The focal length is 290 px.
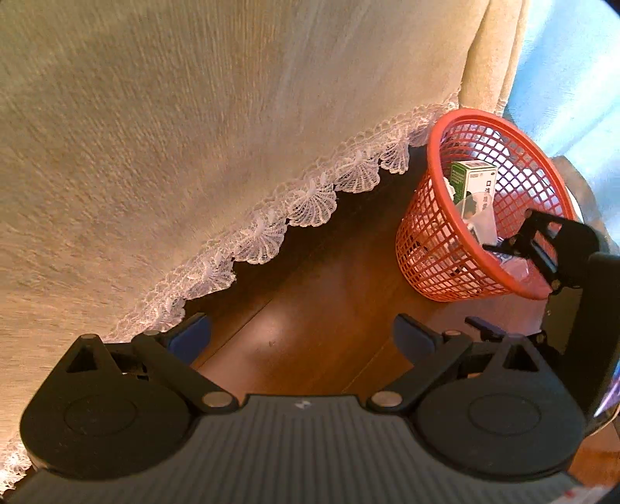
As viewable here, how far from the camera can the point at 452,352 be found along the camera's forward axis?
80 mm

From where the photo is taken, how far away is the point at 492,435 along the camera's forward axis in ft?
0.14

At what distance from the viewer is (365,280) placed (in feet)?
1.28

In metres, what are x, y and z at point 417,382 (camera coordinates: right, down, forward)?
(0.029, 0.035, 0.068)

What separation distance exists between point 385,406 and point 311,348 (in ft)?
1.04

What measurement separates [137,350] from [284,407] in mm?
55

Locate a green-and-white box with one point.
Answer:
[475,180]

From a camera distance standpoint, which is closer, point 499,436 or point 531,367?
point 499,436

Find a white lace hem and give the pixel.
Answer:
(310, 194)

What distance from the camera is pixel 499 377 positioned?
0.204ft

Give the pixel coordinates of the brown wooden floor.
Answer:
[310,310]

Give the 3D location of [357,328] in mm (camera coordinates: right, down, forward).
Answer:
(64, 100, 374)

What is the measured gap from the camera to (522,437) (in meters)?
0.04

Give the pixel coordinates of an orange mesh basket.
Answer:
(438,240)

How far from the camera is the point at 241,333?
0.36m

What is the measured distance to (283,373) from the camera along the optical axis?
1.154 feet

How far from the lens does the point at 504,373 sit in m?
0.06

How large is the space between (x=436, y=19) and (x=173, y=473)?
29.5 cm

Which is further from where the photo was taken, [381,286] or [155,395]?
[381,286]

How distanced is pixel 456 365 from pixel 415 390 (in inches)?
0.84
